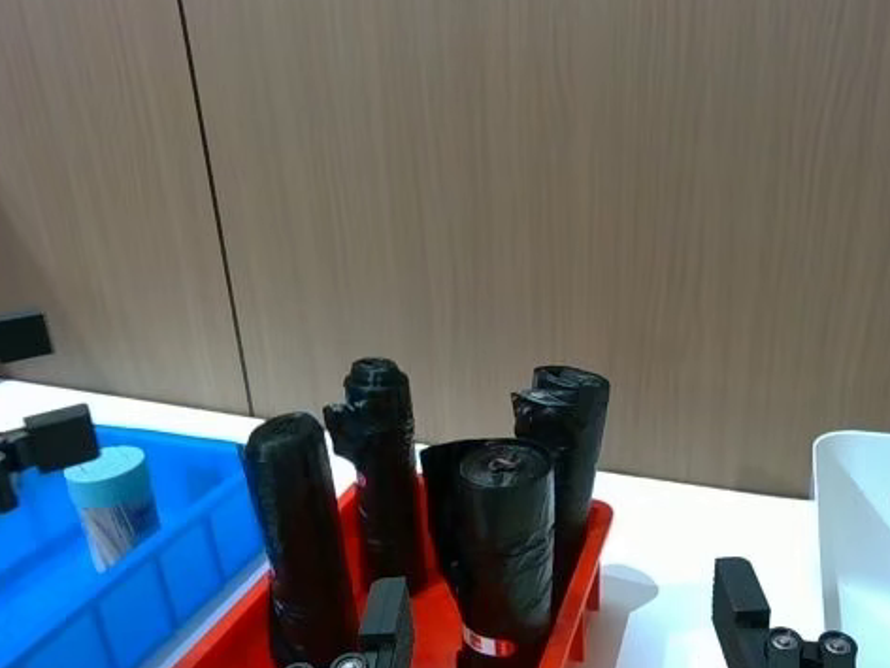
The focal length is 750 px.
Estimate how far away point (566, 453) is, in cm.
42.6
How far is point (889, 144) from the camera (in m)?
0.499
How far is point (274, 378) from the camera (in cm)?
73.9
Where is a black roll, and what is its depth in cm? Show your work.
Position in the image: (312, 610)
Edges: (265, 546), (339, 535)
Size in the image = sqrt((339 - 265)**2 + (546 - 535)**2) = 75 px
Actual size ~ 3.7 cm
Depth = focal length * actual size / size in the image = 750 * 3.7 / 75 = 37.0 cm
